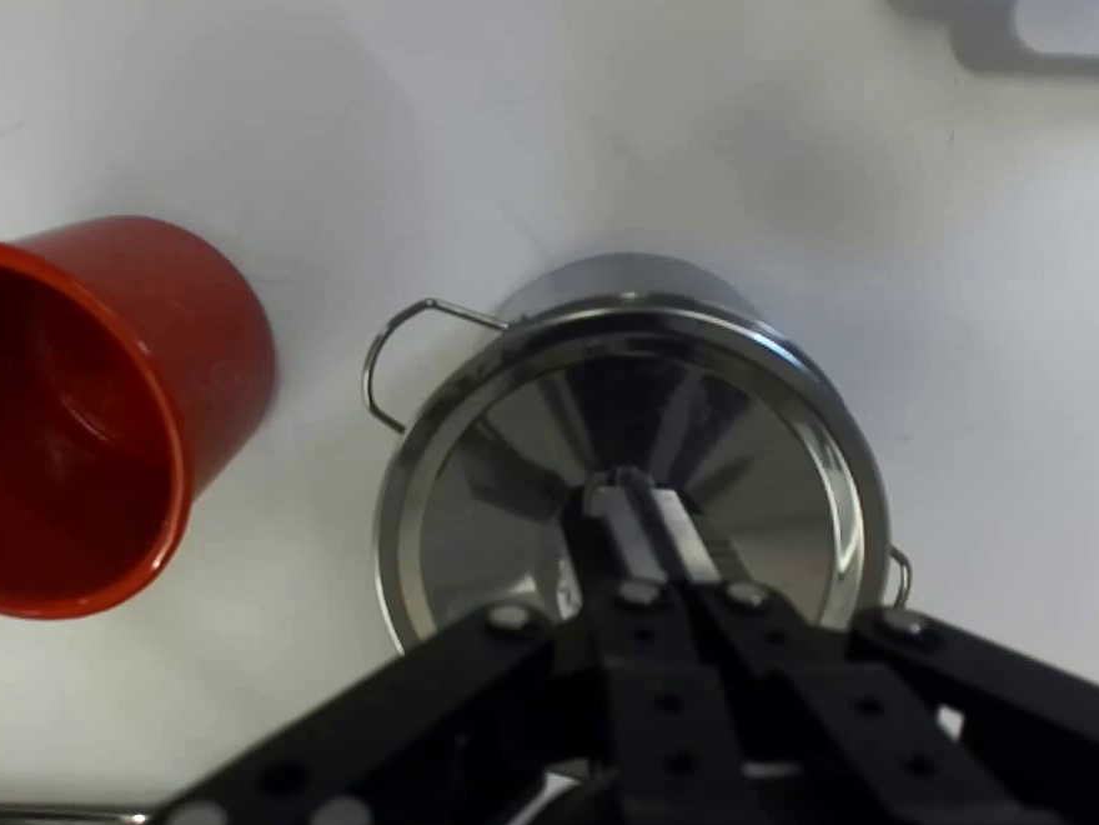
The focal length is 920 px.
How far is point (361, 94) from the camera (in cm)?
24.2
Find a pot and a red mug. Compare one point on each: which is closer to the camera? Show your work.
Pot: at (626, 273), depth ~ 24.4 cm
Red mug: at (29, 425), depth ~ 27.3 cm
Depths: 24.4 < 27.3
Closer: pot
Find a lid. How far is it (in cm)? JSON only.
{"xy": [771, 500], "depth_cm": 18.1}
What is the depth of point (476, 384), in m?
0.176
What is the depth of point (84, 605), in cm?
21.8
